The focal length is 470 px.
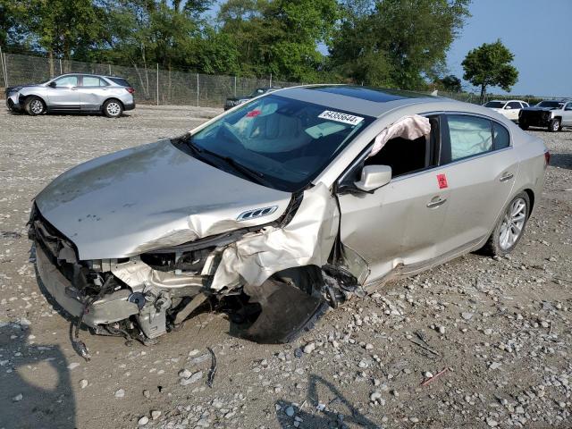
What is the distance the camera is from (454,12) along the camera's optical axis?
151ft

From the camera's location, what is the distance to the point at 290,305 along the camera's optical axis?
311 cm

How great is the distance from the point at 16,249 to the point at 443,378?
392 centimetres

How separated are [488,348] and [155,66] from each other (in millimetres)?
33895

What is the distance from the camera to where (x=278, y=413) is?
266cm

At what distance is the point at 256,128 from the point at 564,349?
9.80 feet

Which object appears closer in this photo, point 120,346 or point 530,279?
point 120,346

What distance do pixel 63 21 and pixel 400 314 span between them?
31.4m

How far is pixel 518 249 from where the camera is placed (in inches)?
221

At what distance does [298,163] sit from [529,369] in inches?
85.7

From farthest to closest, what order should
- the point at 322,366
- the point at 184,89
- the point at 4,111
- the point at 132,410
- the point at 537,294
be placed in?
the point at 184,89 > the point at 4,111 > the point at 537,294 > the point at 322,366 > the point at 132,410

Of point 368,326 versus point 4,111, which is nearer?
point 368,326

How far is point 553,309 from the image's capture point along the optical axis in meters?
4.17

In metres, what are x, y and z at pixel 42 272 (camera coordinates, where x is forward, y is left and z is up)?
(3.18, 1.64, -0.39)

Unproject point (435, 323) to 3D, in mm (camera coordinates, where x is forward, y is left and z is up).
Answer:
(3768, -1198, -876)

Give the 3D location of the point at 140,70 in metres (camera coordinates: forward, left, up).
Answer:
(29.44, 9.08, 9.02)

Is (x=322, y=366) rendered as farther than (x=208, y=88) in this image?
No

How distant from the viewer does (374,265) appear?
3.70m

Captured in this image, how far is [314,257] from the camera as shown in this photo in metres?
3.11

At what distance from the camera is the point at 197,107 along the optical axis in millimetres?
31688

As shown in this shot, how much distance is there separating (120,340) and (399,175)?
2400 millimetres

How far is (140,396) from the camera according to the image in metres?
2.70

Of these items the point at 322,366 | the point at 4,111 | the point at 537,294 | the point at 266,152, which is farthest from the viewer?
the point at 4,111
